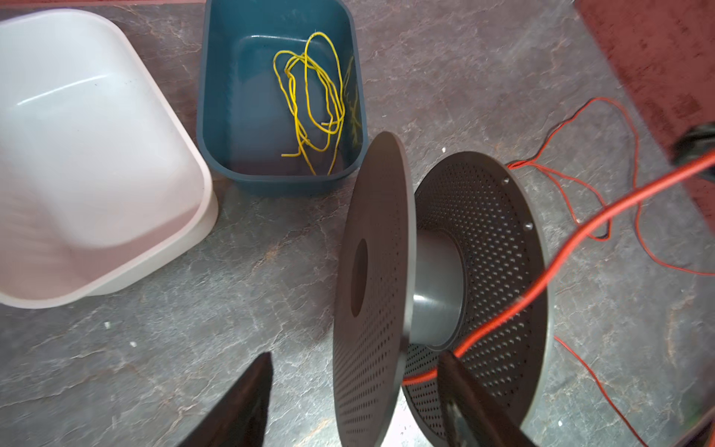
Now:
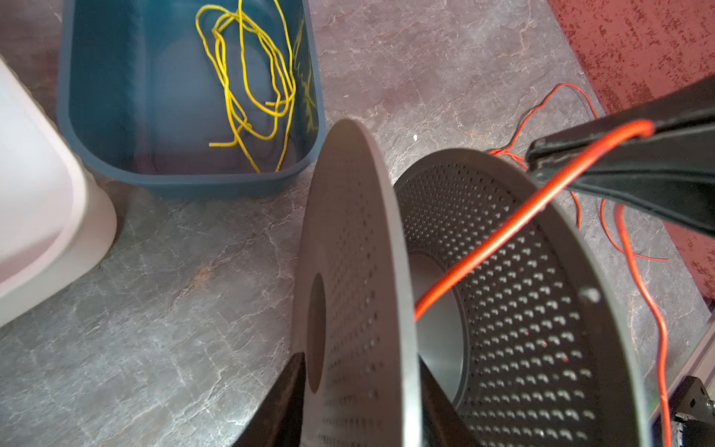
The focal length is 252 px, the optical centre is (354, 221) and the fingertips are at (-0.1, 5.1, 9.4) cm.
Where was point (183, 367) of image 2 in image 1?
[257, 317]
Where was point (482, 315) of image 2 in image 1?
[479, 274]
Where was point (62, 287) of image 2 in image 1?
[185, 251]
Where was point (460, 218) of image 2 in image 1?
[465, 205]
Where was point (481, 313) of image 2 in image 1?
[479, 273]
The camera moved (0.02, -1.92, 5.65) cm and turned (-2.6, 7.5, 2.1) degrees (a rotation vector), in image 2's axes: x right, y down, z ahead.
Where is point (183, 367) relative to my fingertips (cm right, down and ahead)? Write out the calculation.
Match in image 1: (257, 317)
Lens distortion: small
Corrected for the turn = (257, 317) rotated by (2.6, -7.5, -2.1) degrees = (223, 314)
Disparity in y = 314 - 367 = -53 px
Pixels from centre = 314 - 221 = 93 px
Depth = (focal length × move down - pixels from centre × move ahead) / disparity = (252 × (-1.92) - 93 × 5.65) / (-53) = (-483.84 - 525.45) / (-53) = -1009.29 / (-53) = 19.0 cm
Right of the camera ≈ -13.0 cm
Down from the camera ≈ 10.2 cm
Offset = (right, down, depth) - fingertips = (-13.0, 10.2, 19.0) - (-0.1, 5.1, 9.4) = (-12.9, 5.1, 9.6) cm
Between the fingers? no
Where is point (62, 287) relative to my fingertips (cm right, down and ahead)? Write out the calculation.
Match in image 1: (185, 251)
Lens distortion: small
Corrected for the turn = (185, 251) rotated by (2.6, -7.5, -2.1) degrees = (135, 249)
Disparity in x = 135 - 62 = 73 px
Pixels from centre = 135 - 354 = -219 px
Depth = (focal length × move right - pixels from centre × move ahead) / disparity = (252 × 0.02 - (-219) × 5.65) / 73 = (5.04 - (-1237.35)) / 73 = 1242.39 / 73 = 17.0 cm
Right of the camera ≈ -19.8 cm
Down from the camera ≈ 4.2 cm
Offset = (right, down, depth) - fingertips = (-19.8, 4.2, 17.0) - (-0.1, 5.1, 9.4) = (-19.7, -0.9, 7.6) cm
Between the fingers? no
